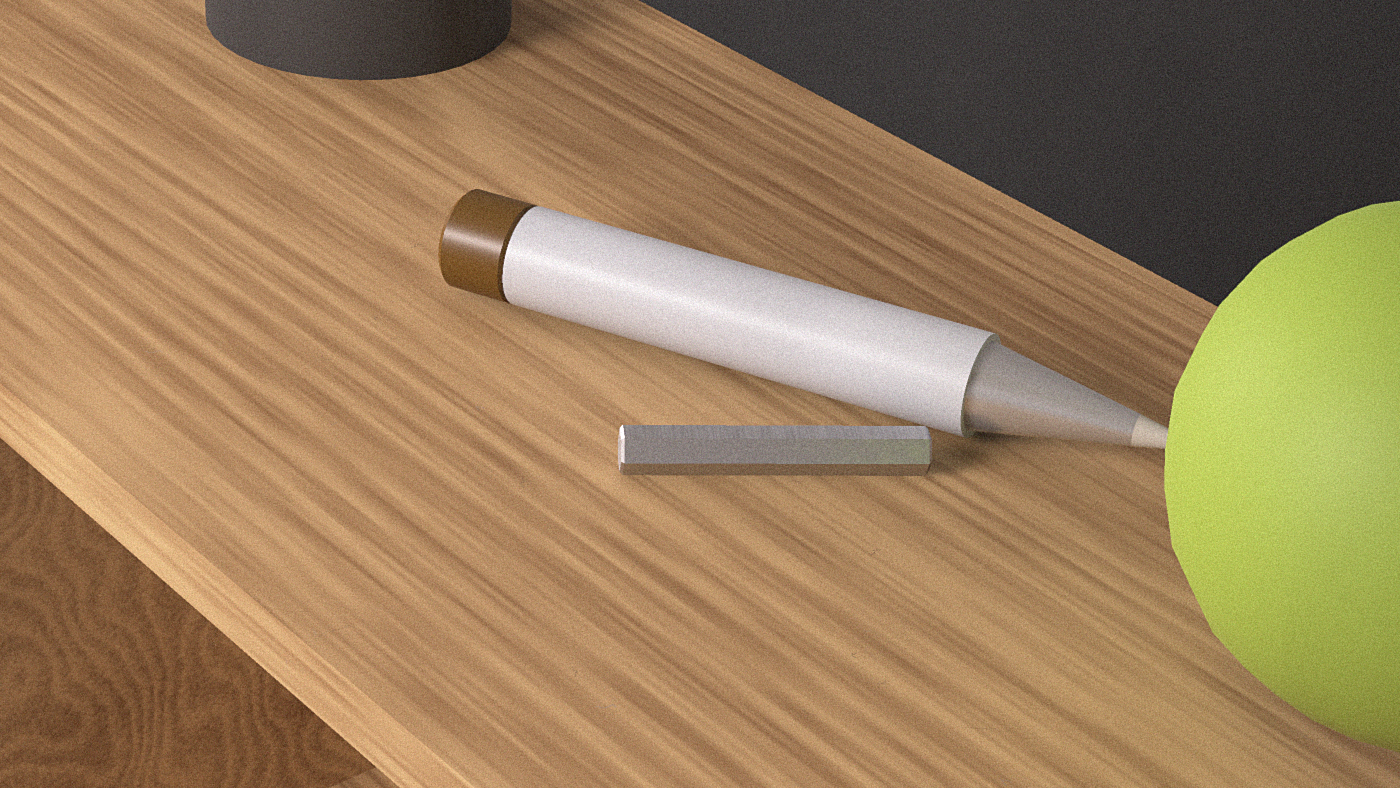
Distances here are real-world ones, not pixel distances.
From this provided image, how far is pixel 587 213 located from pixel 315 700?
138 millimetres

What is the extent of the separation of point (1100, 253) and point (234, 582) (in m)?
0.176

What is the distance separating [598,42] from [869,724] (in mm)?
222

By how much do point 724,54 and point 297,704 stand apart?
0.788ft

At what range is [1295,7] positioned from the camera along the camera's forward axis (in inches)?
39.03

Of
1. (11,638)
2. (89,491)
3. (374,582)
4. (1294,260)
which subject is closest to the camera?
(1294,260)

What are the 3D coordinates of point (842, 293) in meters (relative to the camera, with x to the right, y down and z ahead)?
(0.022, -0.016, 0.454)

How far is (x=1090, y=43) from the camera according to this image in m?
1.034

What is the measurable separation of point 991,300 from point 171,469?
0.143m

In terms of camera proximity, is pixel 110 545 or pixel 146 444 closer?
pixel 146 444

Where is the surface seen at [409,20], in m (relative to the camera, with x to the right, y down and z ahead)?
(-0.054, -0.070, 0.547)

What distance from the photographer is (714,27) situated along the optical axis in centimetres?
110.6

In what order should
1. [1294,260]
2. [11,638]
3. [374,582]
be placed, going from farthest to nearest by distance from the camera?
[11,638] > [374,582] > [1294,260]

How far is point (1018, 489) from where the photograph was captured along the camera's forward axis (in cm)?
43.8

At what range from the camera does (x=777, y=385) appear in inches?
18.15

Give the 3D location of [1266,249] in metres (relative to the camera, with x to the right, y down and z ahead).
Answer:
(0.201, -0.051, 1.036)

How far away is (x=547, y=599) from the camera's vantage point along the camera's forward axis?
406 mm

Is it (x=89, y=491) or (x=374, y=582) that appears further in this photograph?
(x=89, y=491)

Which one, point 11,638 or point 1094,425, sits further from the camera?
point 11,638

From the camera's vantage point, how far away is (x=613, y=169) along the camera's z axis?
0.524m

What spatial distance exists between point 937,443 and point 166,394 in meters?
0.119

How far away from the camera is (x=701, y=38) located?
22.72 inches

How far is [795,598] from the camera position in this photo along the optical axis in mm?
410
